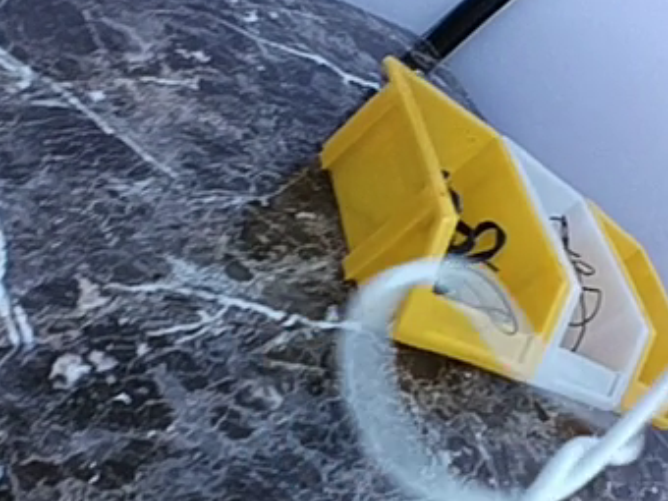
Q1. How much extra distance from the camera does point (637, 268) have compared with point (555, 315)?
A1. about 20.9 centimetres

Q2. please estimate depth for point (63, 500)
A2. about 19.4 centimetres

Q3. Quick one: depth of point (276, 492)?
A3. about 25.4 centimetres

